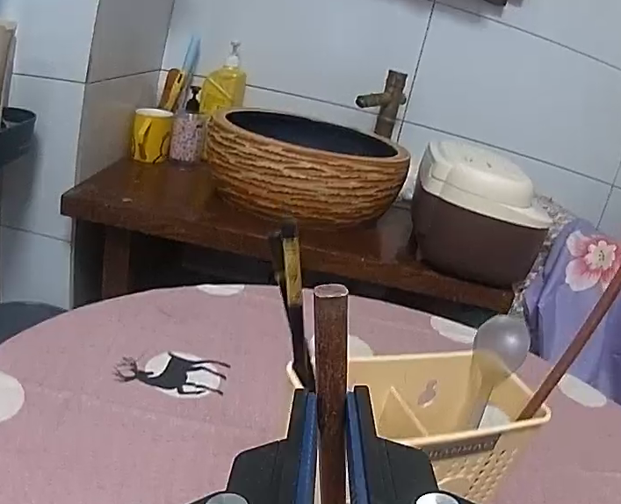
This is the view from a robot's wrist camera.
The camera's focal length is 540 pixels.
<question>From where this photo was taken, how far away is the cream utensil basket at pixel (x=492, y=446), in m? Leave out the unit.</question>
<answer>0.266</answer>
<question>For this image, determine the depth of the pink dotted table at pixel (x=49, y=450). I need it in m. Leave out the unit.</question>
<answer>0.361</answer>
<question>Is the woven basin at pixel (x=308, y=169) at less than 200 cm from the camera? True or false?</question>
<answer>true</answer>
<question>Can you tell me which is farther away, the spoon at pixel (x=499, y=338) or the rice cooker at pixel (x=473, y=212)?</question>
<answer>rice cooker</answer>
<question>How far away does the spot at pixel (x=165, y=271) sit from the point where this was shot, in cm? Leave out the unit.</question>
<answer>101.0</answer>
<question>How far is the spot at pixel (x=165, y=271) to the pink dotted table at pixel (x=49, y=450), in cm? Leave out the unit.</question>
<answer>66.3</answer>
